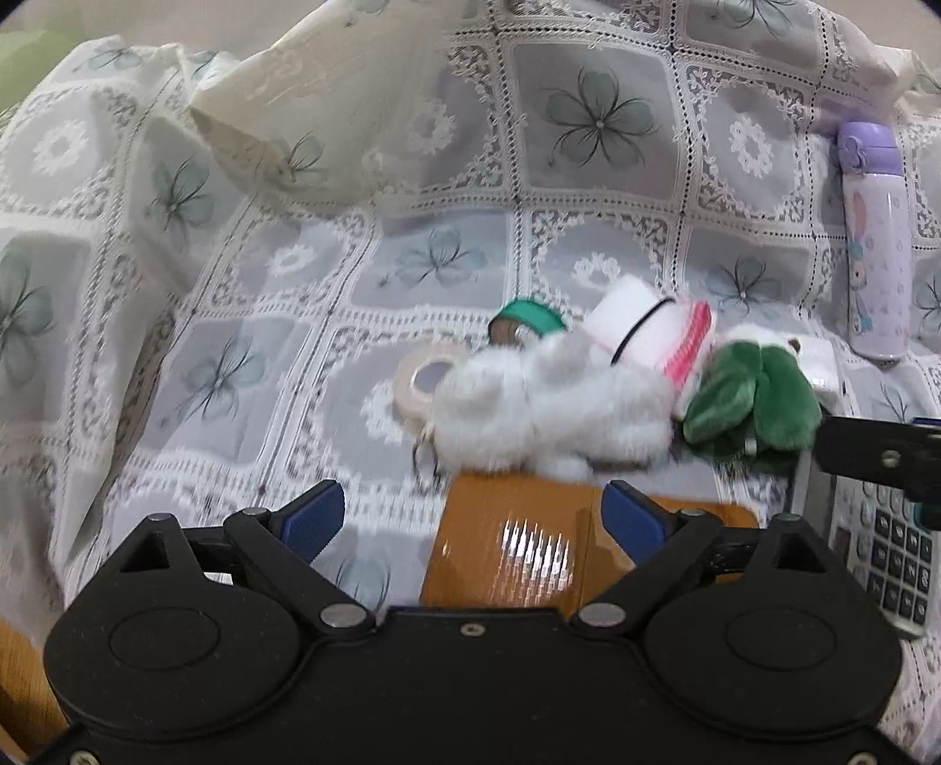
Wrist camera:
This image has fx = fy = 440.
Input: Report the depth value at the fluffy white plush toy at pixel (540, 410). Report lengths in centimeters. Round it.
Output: Its depth is about 18 cm.
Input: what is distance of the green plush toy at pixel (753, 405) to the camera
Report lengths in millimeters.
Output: I'd estimate 182 mm.
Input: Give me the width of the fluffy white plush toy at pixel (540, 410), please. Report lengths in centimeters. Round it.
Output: Somewhere near 7 cm.
